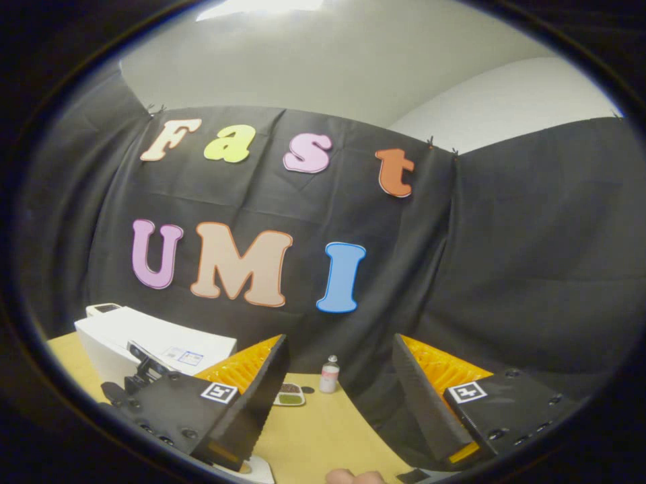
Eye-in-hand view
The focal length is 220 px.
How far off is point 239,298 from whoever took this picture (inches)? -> 28.8 inches.
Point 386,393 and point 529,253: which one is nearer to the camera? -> Point 529,253.
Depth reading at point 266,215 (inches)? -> 31.0 inches.
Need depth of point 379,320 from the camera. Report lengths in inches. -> 31.5 inches.
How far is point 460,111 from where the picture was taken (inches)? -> 40.0 inches.
